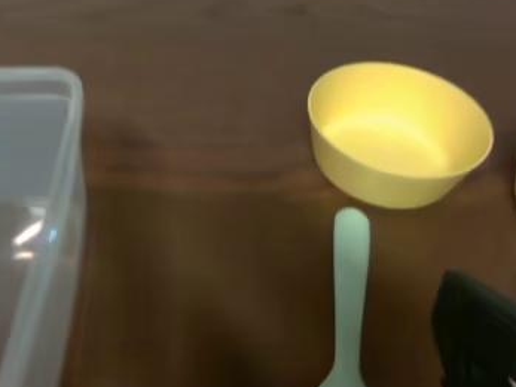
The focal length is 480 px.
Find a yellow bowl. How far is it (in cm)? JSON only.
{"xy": [400, 124], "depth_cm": 38.1}
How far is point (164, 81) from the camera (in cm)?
42.7
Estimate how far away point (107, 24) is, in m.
0.50
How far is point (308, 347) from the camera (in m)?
0.26
